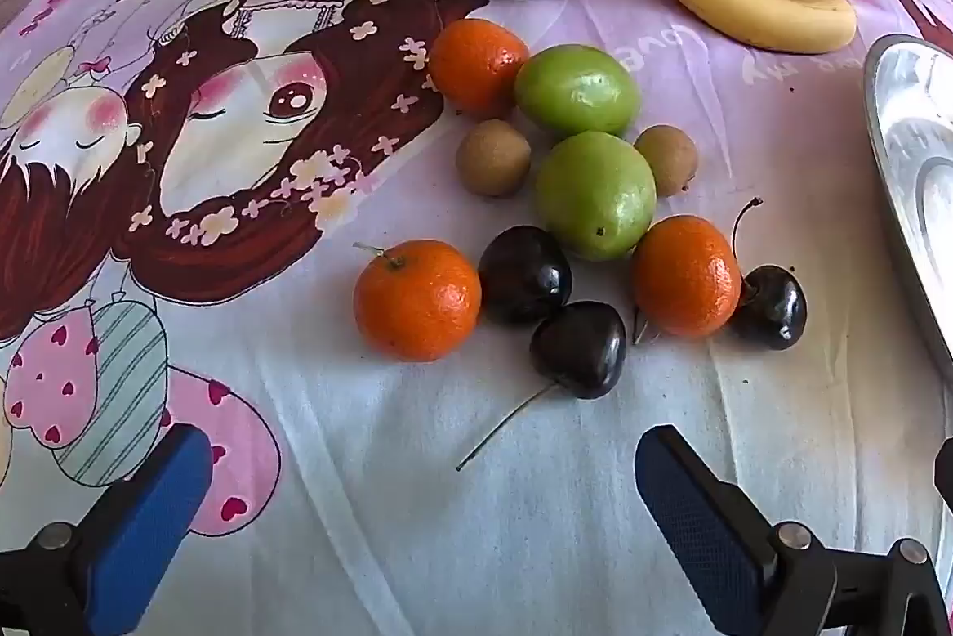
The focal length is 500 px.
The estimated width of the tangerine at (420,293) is 36mm.
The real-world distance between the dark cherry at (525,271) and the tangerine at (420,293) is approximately 33mm.
